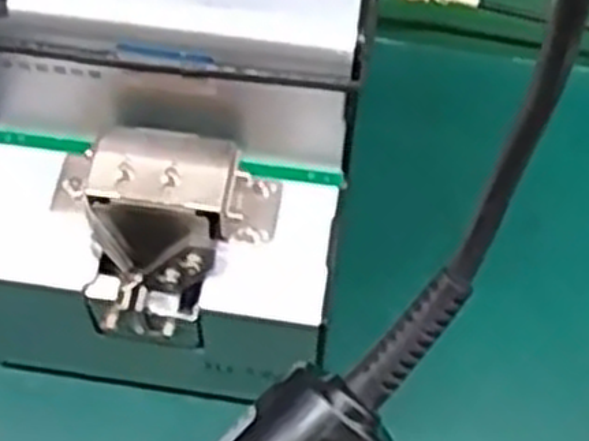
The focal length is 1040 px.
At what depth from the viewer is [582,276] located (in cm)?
42.2

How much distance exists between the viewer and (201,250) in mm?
324

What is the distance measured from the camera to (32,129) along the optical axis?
1.135ft

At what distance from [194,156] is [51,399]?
12.3cm

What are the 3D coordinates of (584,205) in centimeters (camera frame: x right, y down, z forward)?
(11.9, -0.7, 43.5)

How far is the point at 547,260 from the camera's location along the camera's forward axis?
42.3cm

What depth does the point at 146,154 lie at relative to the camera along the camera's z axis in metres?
0.326

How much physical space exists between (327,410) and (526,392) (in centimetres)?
15.2

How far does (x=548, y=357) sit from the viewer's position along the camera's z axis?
40.7 cm

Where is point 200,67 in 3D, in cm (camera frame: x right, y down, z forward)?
(-2.8, -4.6, 30.7)

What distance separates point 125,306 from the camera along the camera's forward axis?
337mm

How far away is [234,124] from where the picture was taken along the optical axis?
332mm

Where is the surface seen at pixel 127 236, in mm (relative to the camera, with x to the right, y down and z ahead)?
(-53, 5, 330)

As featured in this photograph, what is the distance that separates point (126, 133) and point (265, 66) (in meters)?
0.055

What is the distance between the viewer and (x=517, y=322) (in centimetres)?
41.0
